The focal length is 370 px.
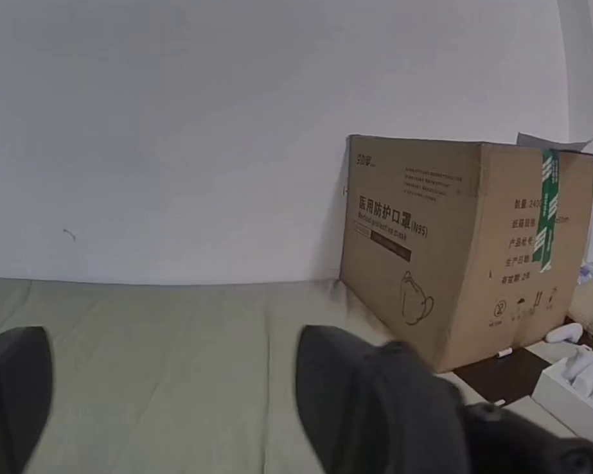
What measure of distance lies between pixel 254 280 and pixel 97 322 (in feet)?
1.814

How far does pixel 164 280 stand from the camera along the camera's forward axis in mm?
1148

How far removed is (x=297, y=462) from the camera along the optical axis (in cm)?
52.8

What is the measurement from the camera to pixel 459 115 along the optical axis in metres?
1.375

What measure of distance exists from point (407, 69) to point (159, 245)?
108.1 centimetres

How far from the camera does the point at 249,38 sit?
3.389 ft

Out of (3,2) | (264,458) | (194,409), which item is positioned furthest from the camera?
(3,2)

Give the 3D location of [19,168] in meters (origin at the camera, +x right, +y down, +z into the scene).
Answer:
(-0.853, -0.197, 0.890)

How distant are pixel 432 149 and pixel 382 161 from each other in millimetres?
229

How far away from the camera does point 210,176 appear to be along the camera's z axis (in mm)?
1107

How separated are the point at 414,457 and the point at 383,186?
3.366 feet

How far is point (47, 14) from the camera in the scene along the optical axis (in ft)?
2.584

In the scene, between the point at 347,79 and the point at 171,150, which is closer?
the point at 171,150

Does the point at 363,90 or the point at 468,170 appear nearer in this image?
the point at 468,170

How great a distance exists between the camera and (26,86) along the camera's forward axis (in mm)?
829

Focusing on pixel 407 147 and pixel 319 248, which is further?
pixel 319 248

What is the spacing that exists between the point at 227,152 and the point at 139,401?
0.772 metres

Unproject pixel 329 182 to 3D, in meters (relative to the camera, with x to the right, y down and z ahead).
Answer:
(0.115, -0.181, 1.248)

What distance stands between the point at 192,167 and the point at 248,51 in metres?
0.415

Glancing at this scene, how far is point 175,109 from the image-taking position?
1.015m

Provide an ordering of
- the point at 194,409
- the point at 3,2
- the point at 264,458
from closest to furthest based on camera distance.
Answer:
1. the point at 264,458
2. the point at 194,409
3. the point at 3,2

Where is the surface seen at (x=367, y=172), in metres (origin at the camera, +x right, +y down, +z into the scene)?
(0.227, -0.191, 1.131)

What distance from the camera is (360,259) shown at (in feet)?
3.900
